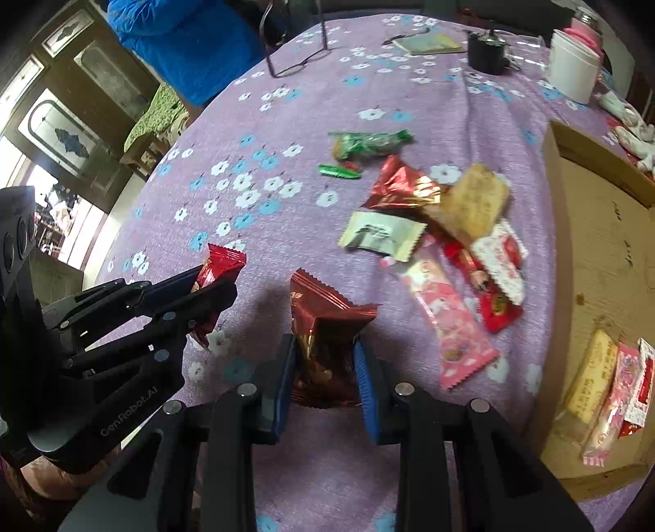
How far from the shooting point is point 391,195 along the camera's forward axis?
17.0 cm

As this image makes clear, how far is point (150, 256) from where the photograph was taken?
0.25m

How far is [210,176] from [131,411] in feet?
0.91

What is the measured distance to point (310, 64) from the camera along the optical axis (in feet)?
1.05

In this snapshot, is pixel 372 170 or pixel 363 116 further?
pixel 363 116

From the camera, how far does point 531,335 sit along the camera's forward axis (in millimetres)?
124

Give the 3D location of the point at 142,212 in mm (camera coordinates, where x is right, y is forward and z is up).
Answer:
(-267, 288, 91)

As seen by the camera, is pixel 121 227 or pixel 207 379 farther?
pixel 121 227

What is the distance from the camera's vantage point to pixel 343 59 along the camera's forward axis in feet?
0.99

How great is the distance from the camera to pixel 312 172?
8.76 inches

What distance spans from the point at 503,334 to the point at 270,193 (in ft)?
0.74

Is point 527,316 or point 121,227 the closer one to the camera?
point 527,316

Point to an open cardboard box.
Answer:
[606, 287]

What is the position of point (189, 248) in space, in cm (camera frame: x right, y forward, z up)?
(-14.3, 23.6, 2.8)

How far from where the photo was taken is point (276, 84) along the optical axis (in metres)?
0.31

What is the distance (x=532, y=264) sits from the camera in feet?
0.45

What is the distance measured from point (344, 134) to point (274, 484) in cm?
29.1

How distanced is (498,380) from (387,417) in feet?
0.35

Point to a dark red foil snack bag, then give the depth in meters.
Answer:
(328,340), 0.114 meters
